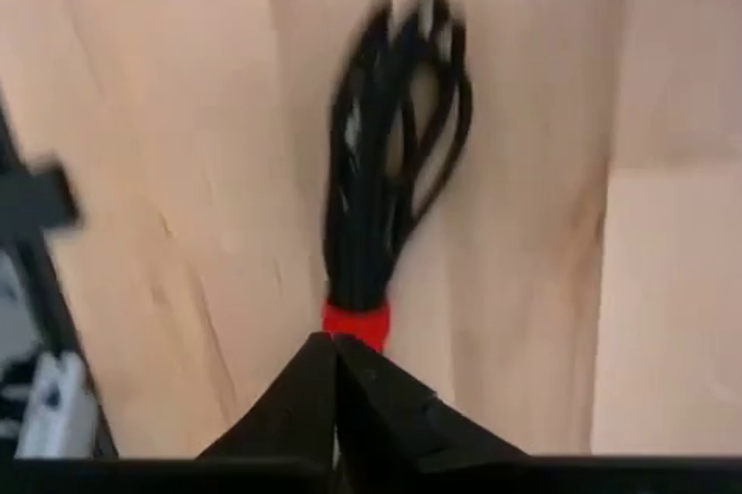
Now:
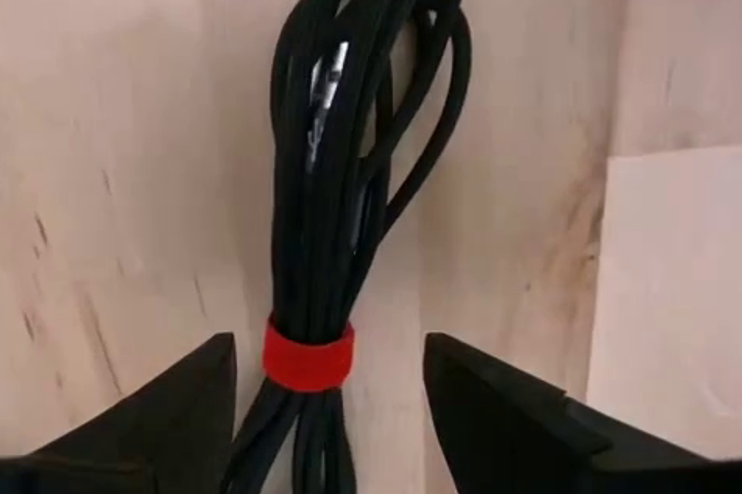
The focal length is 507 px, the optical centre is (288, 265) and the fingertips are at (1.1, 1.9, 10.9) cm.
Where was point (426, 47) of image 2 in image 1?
[445, 84]
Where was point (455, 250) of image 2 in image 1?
[476, 241]
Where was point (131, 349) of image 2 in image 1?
[225, 309]
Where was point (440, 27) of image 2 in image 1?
[452, 73]
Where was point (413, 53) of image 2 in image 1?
[435, 90]
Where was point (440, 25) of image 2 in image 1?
[452, 72]
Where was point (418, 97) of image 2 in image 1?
[436, 133]
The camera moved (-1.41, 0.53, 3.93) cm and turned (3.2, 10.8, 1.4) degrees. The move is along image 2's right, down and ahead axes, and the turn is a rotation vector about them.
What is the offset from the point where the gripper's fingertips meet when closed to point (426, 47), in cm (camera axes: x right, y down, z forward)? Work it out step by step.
Match in image 1: (445, 84)
Lens distortion: small
With the camera's turn undone = (445, 84) rotated by (-3.2, -10.8, -1.4) degrees = (339, 119)
Parallax in x = 339 - 426 = -87 px
Pixels from centre = 339 - 288 = 51 px
Depth = (focal length * move right - pixels from centre * move ahead) / parallax = (507 * (-1.41) - 51 * 3.93) / (-87) = (-714.87 - 200.43) / (-87) = -915.3 / (-87) = 10.5 cm
Right of the camera = (x - centre x) * depth / focal length = (426 - 288) * 10.5 / 507 = 2.9 cm
Down from the camera = (y - centre y) * depth / focal length = (47 - 265) * 10.5 / 507 = -4.5 cm
From the fingertips = (right, down, depth) - fingertips = (2.9, -4.5, 10.5) - (1.1, 1.9, 10.9) = (1.8, -6.4, -0.4) cm
Between the fingers? no
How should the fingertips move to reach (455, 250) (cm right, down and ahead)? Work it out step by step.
Match in image 1: (476, 241)
Lens distortion: small
With the camera's turn undone = (476, 241) rotated by (-3.2, -10.8, -1.4) degrees = (373, 267)
Parallax in x = 373 - 455 = -82 px
Pixels from centre = 373 - 288 = 85 px
Depth = (focal length * move right - pixels from centre * move ahead) / parallax = (507 * (-1.41) - 85 * 3.93) / (-82) = (-714.87 - 334.05) / (-82) = -1048.92 / (-82) = 12.8 cm
Right of the camera = (x - centre x) * depth / focal length = (455 - 288) * 12.8 / 507 = 4.2 cm
Down from the camera = (y - centre y) * depth / focal length = (250 - 265) * 12.8 / 507 = -0.4 cm
From the fingertips = (right, down, depth) - fingertips = (4.2, -0.4, 12.8) - (1.1, 1.9, 10.9) = (3.1, -2.3, 1.9) cm
Between the fingers? no
